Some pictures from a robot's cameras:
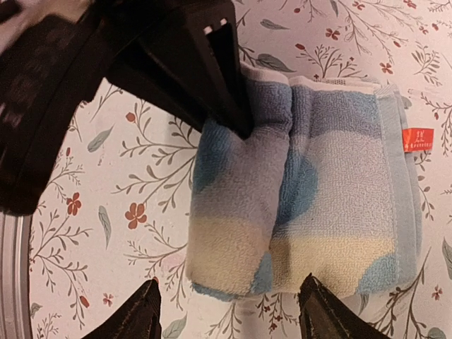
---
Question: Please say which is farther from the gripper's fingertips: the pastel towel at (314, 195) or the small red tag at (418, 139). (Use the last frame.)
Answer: the small red tag

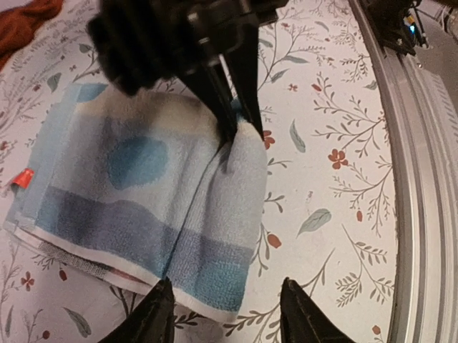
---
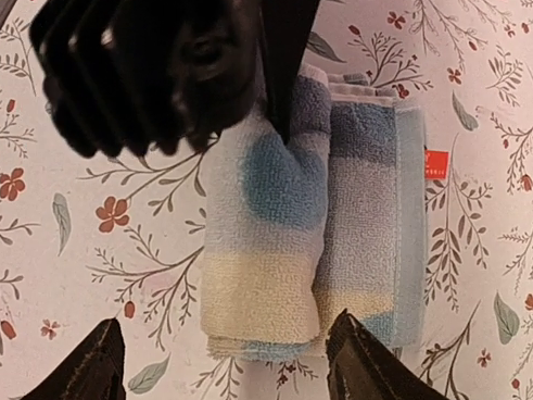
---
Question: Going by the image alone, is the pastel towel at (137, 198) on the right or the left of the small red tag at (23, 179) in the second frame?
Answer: right

